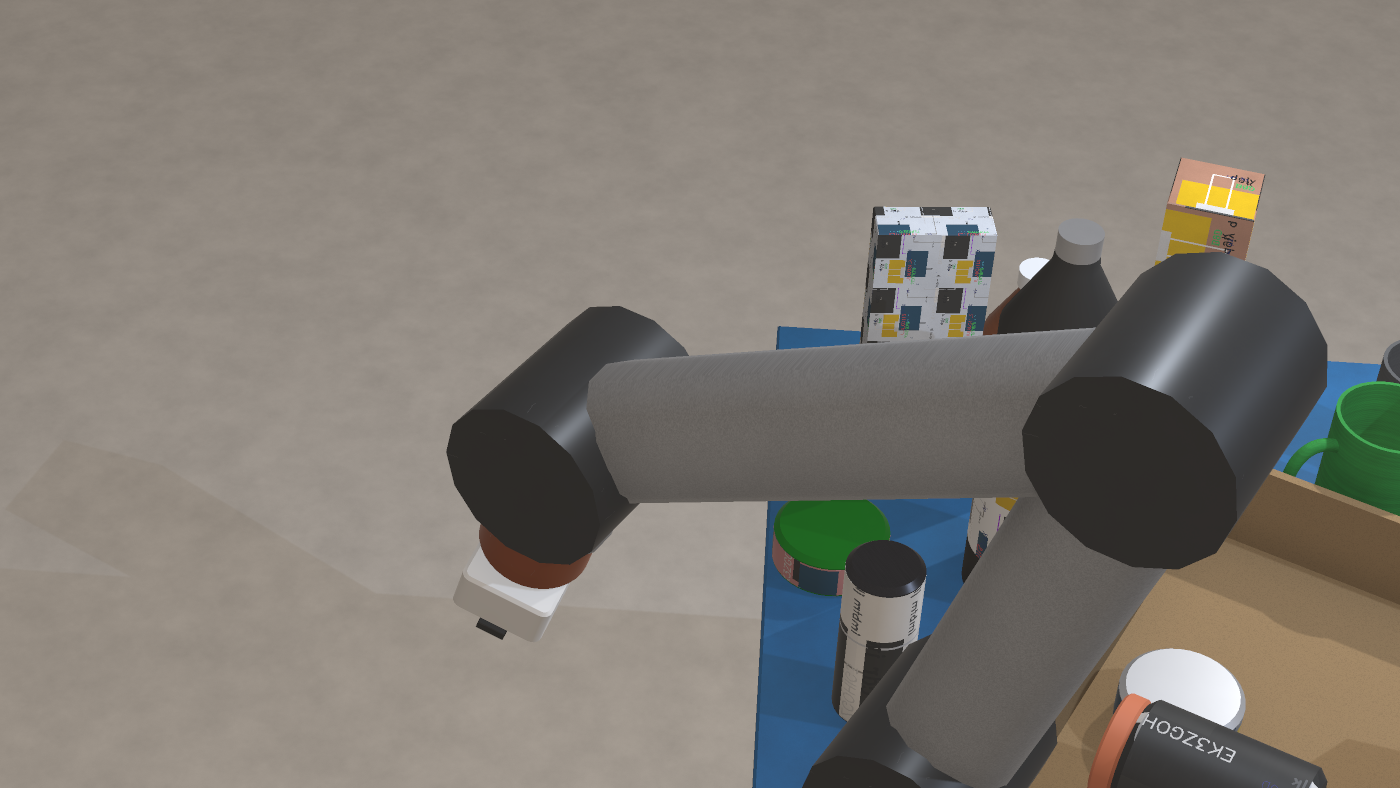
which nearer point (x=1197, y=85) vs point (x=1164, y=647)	point (x=1164, y=647)
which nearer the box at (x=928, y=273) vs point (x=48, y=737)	box at (x=928, y=273)
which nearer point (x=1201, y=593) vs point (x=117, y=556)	point (x=1201, y=593)
